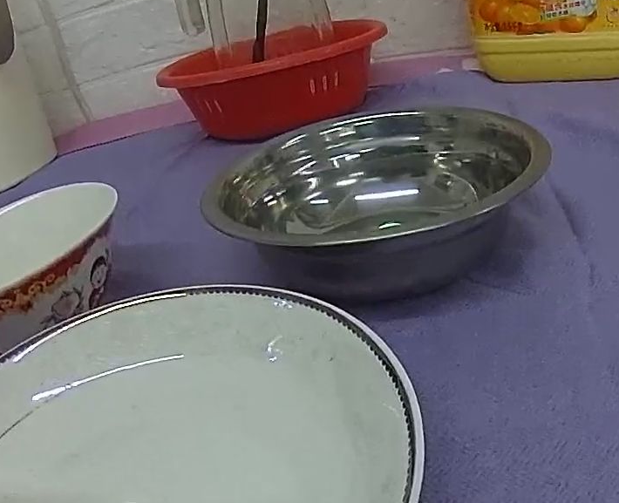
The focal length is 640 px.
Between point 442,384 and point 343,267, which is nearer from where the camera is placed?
point 442,384

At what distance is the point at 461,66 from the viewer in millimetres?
576

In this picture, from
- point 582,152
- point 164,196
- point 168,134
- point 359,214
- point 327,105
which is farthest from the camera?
point 168,134

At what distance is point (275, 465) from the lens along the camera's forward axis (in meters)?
0.171

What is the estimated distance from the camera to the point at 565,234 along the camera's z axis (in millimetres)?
277

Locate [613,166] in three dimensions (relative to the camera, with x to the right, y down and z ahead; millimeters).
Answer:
(165, -52, 330)

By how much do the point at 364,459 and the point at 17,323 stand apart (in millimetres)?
164

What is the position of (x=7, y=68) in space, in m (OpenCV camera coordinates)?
(-0.287, -0.183, 0.559)

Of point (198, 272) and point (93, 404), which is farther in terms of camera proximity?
point (198, 272)

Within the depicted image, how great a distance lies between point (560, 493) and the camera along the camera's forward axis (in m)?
0.157

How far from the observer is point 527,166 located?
0.820 feet

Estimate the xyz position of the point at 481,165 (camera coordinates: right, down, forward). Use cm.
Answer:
(7.5, -3.9, 28.0)

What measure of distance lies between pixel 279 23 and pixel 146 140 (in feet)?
0.560

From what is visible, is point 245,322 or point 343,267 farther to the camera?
point 343,267

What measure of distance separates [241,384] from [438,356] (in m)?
0.072

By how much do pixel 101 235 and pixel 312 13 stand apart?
294mm

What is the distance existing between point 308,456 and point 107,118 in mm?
590

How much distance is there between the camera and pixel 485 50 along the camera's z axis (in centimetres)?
51.4

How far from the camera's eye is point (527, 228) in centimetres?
28.9

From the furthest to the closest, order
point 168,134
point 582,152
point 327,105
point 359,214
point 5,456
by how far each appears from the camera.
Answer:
point 168,134 → point 327,105 → point 582,152 → point 359,214 → point 5,456

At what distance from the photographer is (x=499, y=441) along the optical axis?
0.180 metres

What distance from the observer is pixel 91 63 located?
654mm
